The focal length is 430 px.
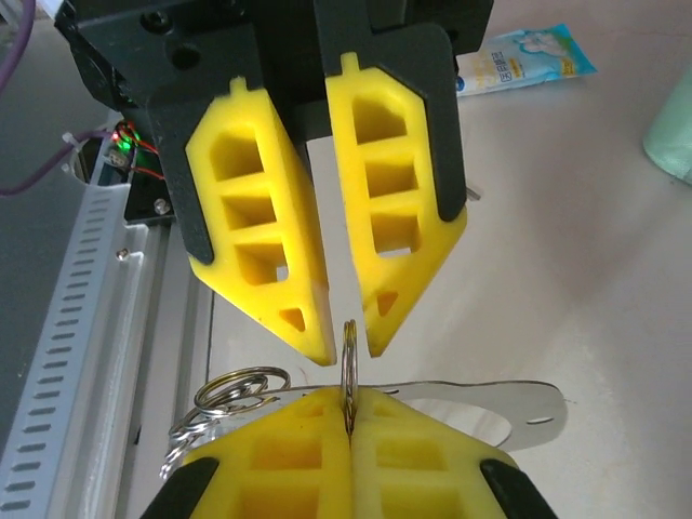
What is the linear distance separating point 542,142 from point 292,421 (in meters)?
0.374

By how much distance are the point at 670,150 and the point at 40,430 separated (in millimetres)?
499

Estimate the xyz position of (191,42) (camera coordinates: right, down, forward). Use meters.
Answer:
(-0.034, -0.048, 0.094)

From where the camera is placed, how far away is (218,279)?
95 mm

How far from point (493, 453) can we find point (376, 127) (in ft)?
0.227

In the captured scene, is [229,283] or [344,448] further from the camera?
[229,283]

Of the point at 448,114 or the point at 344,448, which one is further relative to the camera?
the point at 448,114

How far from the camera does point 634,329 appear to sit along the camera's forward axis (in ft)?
0.904

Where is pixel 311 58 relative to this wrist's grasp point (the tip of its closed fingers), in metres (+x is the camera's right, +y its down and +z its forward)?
(-0.010, -0.085, 0.014)

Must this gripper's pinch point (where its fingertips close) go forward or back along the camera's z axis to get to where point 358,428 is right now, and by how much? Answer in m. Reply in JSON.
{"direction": "back", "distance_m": 0.021}

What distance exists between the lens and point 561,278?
0.300 m

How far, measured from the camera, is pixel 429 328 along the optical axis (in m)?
0.290

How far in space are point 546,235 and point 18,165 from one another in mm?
495

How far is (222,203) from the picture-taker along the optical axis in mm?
93

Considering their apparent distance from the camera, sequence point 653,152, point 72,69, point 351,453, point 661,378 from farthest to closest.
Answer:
1. point 72,69
2. point 653,152
3. point 661,378
4. point 351,453

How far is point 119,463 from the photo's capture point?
0.855 feet

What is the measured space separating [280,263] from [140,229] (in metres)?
0.299

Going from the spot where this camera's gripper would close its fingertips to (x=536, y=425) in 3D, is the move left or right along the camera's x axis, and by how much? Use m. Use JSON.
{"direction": "right", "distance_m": 0.110}

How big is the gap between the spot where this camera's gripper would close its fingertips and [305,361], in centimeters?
19.6

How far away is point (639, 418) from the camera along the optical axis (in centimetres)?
24.7

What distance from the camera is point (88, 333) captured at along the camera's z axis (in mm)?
312

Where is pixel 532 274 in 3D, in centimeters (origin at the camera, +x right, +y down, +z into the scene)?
(13.6, 1.1, 30.4)

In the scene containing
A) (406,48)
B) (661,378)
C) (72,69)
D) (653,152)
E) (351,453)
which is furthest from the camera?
(72,69)

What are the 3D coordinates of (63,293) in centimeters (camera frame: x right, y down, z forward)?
(-22.2, 2.7, 33.3)

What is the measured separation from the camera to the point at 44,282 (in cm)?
34.0

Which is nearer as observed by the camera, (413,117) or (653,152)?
(413,117)

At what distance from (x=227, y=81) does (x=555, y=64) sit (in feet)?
1.344
